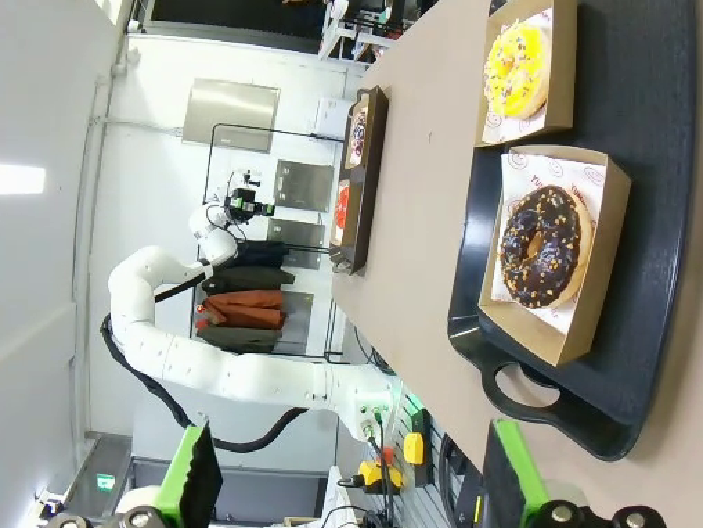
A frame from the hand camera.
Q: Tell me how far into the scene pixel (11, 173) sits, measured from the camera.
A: about 241.2cm
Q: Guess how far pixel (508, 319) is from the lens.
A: about 39.5cm
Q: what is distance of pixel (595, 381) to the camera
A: about 31.6cm
